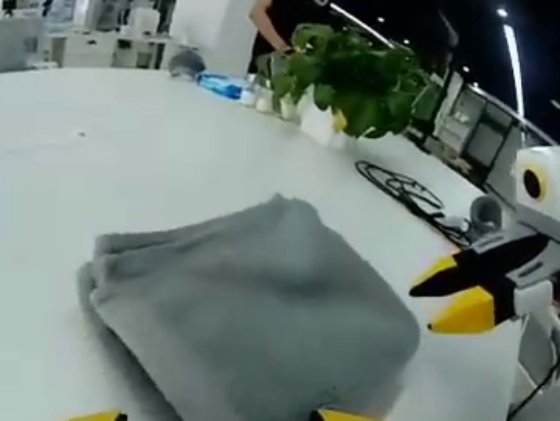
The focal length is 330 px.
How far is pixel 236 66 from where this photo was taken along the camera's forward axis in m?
3.086

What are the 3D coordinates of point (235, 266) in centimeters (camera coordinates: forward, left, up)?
(19.2, 2.7, -3.3)

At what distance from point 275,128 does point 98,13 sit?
10.274 ft

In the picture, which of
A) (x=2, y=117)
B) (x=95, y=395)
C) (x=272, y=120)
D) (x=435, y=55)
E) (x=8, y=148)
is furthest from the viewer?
(x=435, y=55)

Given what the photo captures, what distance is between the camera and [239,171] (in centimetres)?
44.1

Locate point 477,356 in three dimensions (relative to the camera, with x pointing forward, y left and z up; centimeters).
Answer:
(29.8, -23.2, -15.0)

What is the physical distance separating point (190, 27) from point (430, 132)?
105.47 inches

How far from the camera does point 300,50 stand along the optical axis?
0.703 metres

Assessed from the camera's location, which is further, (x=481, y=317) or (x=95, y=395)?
(x=481, y=317)

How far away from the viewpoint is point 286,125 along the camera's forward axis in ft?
2.616

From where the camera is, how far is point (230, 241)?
210 mm

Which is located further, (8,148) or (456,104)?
(456,104)

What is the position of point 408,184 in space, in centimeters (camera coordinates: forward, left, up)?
(77.0, -31.8, 7.4)

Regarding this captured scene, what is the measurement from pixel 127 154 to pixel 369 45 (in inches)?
22.08

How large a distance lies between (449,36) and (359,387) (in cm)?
228.6

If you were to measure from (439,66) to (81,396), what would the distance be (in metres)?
2.266

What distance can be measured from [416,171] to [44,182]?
0.976 meters

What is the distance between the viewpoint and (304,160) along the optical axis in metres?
0.589

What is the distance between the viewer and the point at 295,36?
0.738 meters

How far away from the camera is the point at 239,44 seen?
2990mm

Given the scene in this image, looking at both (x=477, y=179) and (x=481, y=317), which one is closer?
(x=481, y=317)

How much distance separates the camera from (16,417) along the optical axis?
98mm

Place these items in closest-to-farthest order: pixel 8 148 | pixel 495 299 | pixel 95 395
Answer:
1. pixel 95 395
2. pixel 495 299
3. pixel 8 148
